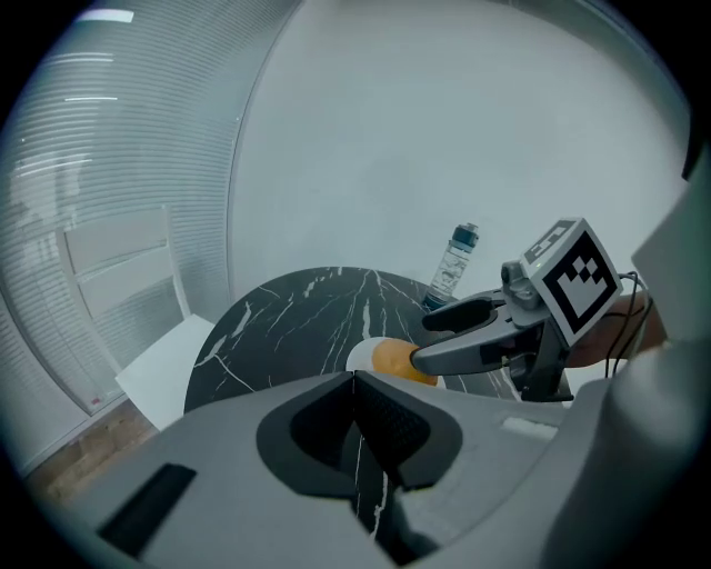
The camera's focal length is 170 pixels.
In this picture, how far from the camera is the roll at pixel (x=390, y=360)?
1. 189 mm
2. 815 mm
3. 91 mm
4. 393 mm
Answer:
1
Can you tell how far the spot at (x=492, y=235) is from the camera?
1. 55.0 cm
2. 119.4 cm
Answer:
1
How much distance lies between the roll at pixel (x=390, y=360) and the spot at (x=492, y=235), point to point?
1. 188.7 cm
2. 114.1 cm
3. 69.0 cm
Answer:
3
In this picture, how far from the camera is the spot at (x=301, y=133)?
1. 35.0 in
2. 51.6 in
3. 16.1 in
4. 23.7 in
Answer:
4
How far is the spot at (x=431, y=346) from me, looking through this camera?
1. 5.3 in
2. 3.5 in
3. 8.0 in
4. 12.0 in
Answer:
1
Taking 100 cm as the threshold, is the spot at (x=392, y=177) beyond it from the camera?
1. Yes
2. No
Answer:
2
